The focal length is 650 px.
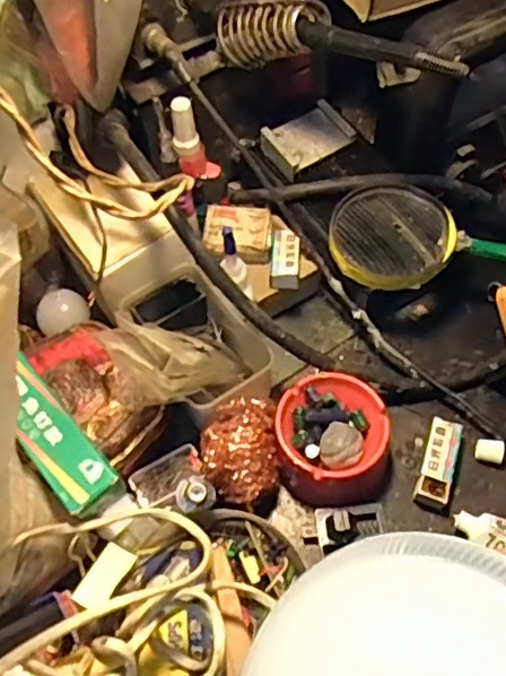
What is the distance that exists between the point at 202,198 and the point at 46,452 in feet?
0.798

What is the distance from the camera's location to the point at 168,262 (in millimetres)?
499

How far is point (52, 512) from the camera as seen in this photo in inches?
15.98

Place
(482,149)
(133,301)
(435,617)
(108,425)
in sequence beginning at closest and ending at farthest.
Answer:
(435,617) < (108,425) < (133,301) < (482,149)

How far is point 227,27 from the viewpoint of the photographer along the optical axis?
0.490 meters

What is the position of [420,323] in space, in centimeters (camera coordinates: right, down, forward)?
(14.3, -1.2, 56.0)

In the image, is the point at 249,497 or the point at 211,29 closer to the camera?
the point at 249,497

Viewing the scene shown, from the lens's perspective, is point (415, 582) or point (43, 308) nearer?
point (415, 582)

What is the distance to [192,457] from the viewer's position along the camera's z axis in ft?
1.583

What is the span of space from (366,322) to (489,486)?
0.149 m

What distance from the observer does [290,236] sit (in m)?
0.526

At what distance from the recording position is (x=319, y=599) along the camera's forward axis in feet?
0.994

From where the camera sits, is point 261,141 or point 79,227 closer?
point 79,227

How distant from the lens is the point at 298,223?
0.548 metres

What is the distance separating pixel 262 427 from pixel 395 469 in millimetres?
113

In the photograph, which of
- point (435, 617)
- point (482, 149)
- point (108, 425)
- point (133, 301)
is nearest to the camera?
point (435, 617)

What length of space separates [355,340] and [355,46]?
22.8 centimetres

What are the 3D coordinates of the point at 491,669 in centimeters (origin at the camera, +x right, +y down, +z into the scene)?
(9.6, 13.3, 26.9)

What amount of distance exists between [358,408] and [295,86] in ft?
0.998

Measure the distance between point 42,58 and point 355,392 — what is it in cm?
34.8

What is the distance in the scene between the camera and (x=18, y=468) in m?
0.396

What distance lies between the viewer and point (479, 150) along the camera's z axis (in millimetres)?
552

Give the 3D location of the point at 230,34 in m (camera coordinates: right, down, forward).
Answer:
(-0.017, -0.230, 0.487)
